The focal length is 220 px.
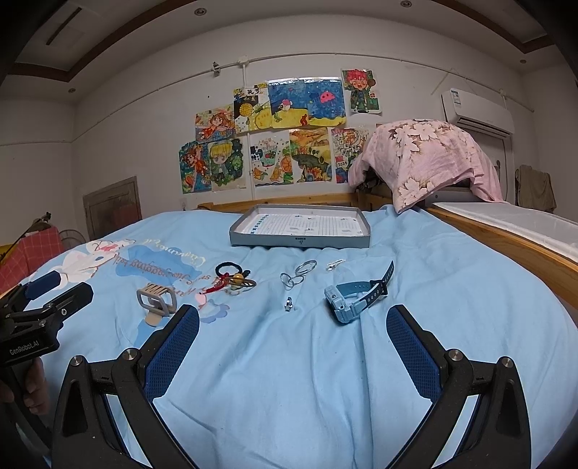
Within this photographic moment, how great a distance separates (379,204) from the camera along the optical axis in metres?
1.105

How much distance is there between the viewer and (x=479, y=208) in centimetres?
51.2

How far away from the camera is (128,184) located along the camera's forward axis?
4.895 ft

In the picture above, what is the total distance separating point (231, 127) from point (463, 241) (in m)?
1.484

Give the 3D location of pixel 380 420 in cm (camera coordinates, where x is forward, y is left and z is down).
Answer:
(11.8, -6.9, 13.6)

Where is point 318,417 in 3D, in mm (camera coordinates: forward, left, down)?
(137, -22, 141)

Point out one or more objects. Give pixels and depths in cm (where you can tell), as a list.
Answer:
- blue watch (352,297)
- grey hair clip (156,300): 27.5 cm
- black hair tie (228,268)
- wooden bed rail (506,245)
- grey tray (300,228): 63.2 cm

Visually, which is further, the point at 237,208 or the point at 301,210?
the point at 237,208

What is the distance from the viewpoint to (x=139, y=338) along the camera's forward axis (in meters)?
0.231

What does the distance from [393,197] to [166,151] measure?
1590 millimetres

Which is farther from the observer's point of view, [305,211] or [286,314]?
[305,211]

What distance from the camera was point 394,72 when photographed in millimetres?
1132

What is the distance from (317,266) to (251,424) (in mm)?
316

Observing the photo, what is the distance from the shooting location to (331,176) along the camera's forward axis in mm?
1403

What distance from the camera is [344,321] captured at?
25.6 cm

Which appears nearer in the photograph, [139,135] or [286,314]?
[286,314]

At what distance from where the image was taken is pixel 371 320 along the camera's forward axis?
0.231 m

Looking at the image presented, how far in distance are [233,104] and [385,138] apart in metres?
1.100
